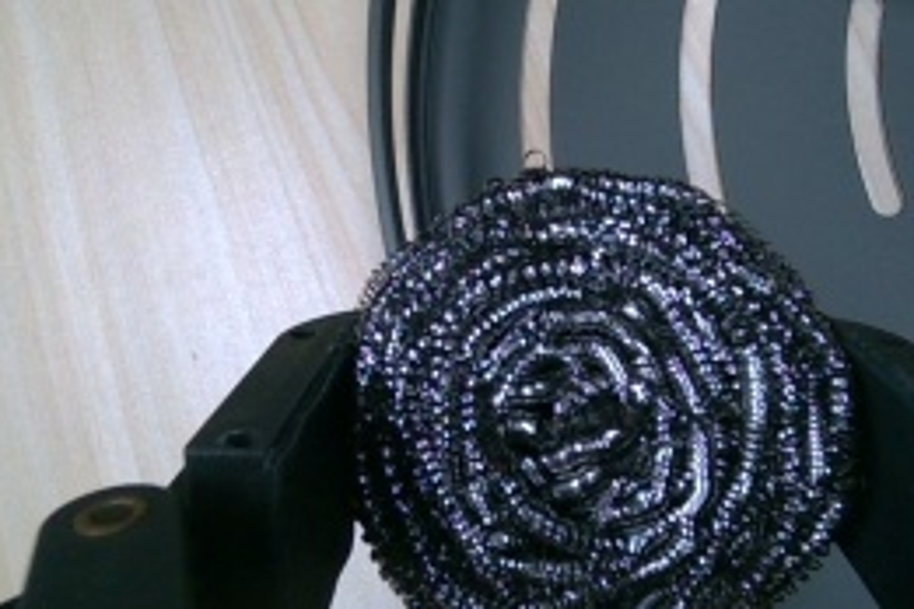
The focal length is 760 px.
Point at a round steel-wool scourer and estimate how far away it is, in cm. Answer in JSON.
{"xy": [604, 428], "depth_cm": 6.8}
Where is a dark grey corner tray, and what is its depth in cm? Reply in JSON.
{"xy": [891, 113], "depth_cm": 18.3}
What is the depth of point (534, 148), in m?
0.192
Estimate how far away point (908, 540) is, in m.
0.072
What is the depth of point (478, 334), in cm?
7.2
